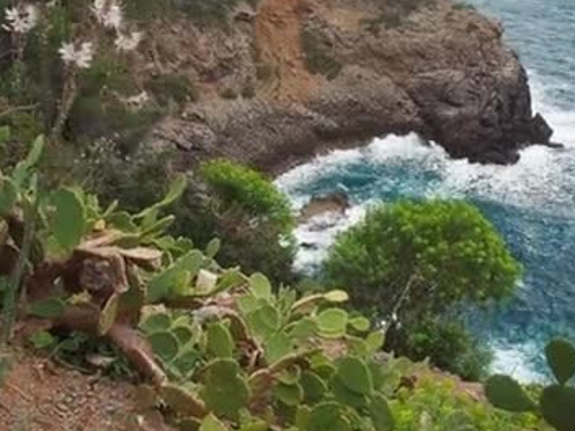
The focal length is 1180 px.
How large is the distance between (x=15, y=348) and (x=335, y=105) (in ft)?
85.0

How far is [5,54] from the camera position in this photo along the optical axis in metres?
19.8

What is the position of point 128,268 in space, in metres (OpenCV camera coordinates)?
(-0.78, 0.26, 5.81)

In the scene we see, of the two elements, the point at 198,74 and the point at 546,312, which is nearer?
the point at 546,312

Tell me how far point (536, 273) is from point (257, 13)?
12.0m

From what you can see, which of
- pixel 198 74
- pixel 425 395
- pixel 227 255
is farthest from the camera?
pixel 198 74

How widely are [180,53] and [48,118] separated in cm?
1134

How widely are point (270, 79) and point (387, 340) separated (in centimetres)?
1583

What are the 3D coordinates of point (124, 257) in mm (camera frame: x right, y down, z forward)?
(-796, 205, 5831)

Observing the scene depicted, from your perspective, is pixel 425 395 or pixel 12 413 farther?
pixel 425 395

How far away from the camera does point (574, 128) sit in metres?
33.4

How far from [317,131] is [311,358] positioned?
961 inches

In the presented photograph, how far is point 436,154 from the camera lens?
102ft

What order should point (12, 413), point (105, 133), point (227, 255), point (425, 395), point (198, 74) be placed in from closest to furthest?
point (12, 413), point (425, 395), point (227, 255), point (105, 133), point (198, 74)

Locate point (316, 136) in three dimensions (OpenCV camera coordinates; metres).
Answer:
(0.73, -2.01, 30.08)

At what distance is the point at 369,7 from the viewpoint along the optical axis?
113 feet

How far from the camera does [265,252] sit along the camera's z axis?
1683 cm

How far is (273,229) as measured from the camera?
18570 millimetres

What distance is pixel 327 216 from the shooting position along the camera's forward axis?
2610 cm

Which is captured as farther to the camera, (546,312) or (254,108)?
(254,108)

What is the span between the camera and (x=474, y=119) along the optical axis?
3183 centimetres

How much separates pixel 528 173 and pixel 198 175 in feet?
38.2

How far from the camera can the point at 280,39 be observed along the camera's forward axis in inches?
1256
